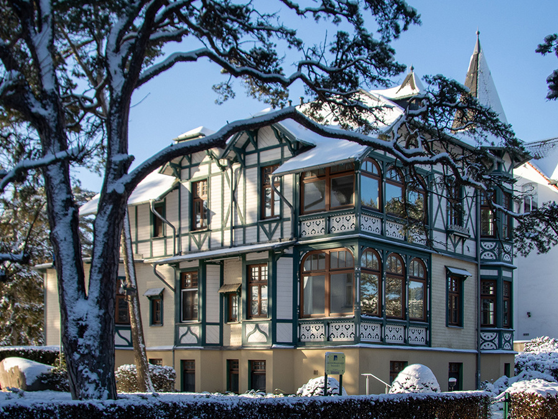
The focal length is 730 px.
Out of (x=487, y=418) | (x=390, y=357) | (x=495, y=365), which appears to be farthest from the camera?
(x=495, y=365)

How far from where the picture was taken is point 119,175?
45.1 feet

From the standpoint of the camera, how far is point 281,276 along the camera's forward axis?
25.3 meters

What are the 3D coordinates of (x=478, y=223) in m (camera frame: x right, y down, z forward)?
(7.00, 0.50, 25.35)

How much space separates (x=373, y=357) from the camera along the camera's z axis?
23013mm

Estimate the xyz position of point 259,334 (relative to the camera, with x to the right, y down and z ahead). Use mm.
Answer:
(-682, 4328, 25428)

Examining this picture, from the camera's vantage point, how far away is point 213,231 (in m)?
27.7

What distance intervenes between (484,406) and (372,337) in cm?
739

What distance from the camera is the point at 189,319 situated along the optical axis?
1135 inches

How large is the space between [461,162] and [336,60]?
12.7 feet

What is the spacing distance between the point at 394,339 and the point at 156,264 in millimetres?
10792

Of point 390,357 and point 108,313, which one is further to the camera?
point 390,357

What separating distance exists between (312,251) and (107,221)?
12.0 m

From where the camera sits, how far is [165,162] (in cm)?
1398

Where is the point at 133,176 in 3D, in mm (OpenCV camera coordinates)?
(-2555, -573, 13251)

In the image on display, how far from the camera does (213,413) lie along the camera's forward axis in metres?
11.1

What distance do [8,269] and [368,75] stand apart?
839 cm

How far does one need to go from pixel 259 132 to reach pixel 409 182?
23.0 feet

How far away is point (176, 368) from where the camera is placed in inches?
1116

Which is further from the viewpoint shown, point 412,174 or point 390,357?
point 390,357

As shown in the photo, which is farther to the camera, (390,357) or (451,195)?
(390,357)

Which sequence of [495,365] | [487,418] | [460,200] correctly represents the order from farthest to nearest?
[495,365], [460,200], [487,418]

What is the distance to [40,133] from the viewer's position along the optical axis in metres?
13.8
